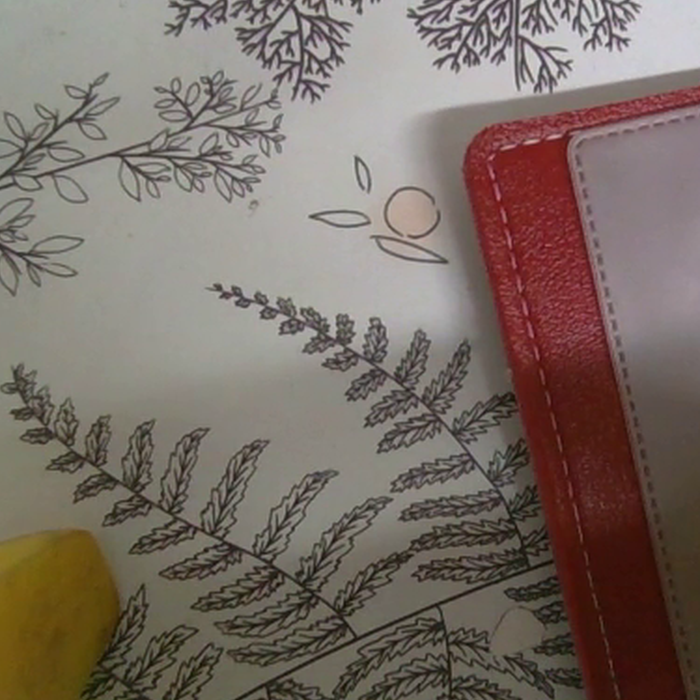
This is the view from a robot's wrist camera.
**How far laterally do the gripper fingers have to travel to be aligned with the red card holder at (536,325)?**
For the red card holder at (536,325): 1.1 centimeters to the right.

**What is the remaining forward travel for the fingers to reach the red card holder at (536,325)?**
Estimated 1.4 centimeters.

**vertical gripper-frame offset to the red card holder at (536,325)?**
Go 2.6 centimeters up.

